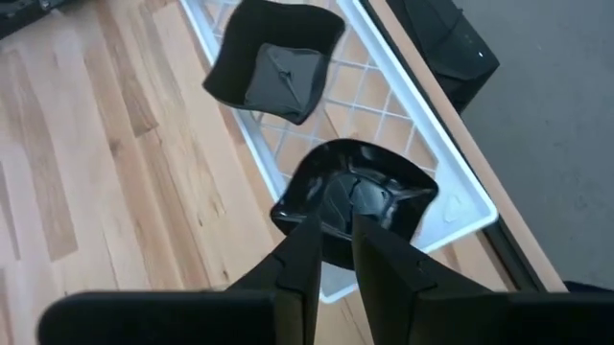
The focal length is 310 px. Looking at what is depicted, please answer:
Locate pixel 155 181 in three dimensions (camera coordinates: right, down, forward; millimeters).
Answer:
(-217, 11, 447)

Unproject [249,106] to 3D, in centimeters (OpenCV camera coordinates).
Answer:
(-4.2, -4.9, 22.8)

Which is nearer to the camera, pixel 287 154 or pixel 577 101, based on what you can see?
pixel 287 154

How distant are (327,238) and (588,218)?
129.8 cm

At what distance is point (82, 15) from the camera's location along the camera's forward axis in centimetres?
54.0

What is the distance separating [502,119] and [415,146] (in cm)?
119.9

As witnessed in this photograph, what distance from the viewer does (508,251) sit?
33.5 cm

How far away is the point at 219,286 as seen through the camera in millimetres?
397

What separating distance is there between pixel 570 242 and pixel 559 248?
0.135 ft

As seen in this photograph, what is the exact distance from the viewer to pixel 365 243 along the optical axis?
0.274ft

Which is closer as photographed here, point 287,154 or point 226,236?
point 287,154

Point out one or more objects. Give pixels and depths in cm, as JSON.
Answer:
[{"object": "glossy black leaf-shaped plate", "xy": [384, 192], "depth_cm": 21.8}, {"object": "glossy black wavy-edged square plate", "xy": [273, 65], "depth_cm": 26.4}]

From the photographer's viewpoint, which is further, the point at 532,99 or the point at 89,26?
the point at 532,99

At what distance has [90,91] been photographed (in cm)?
49.7

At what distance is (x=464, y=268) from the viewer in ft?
1.149

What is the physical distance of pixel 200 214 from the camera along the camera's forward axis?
16.84 inches

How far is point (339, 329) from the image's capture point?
0.356 meters

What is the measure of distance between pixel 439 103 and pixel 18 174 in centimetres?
64.1
